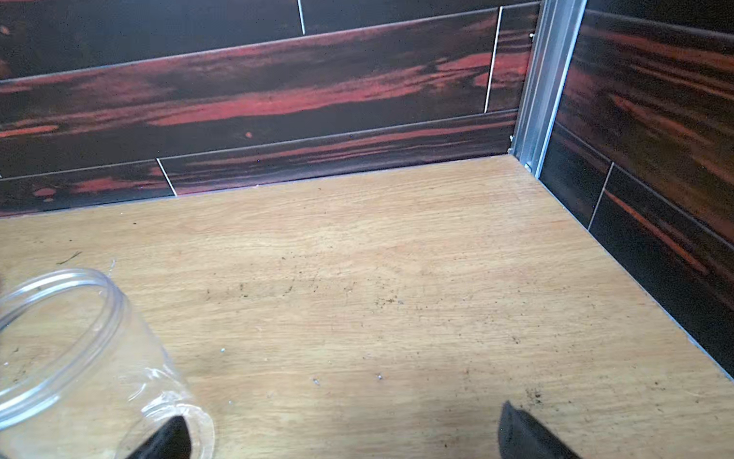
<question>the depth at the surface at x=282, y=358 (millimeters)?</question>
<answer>230 millimeters</answer>
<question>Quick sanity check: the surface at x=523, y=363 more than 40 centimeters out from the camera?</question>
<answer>nope</answer>
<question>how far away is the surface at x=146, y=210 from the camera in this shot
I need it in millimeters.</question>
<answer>405 millimeters</answer>
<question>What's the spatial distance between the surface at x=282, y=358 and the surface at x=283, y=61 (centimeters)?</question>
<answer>32.8 centimeters</answer>
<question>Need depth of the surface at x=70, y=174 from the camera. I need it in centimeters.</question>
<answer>42.9 centimeters</answer>
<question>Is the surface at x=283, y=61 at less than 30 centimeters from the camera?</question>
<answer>nope</answer>
